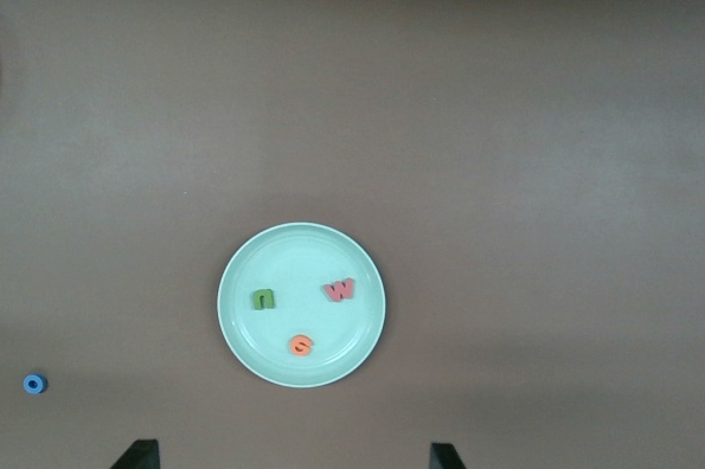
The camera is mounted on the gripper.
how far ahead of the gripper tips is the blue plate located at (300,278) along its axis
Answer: 15.7 inches
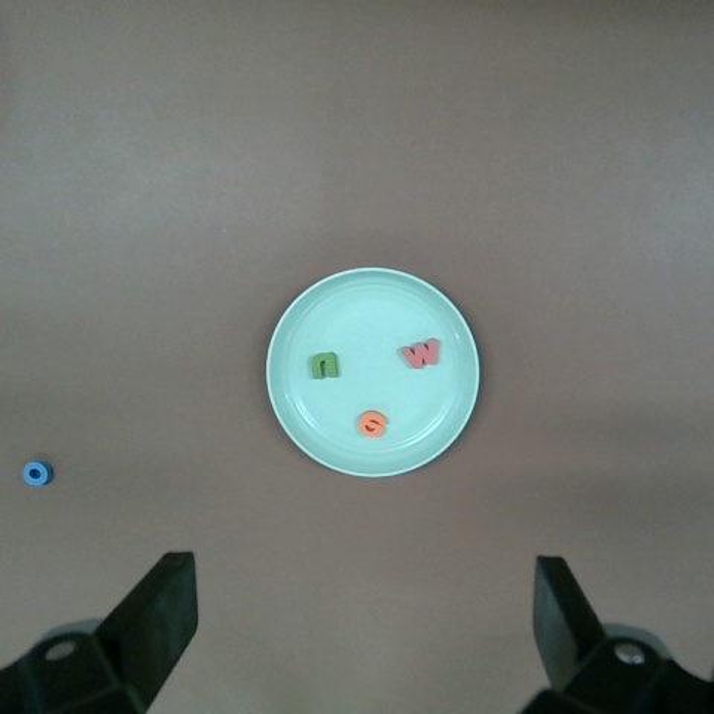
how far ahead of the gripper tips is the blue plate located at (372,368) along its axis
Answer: 15.6 inches
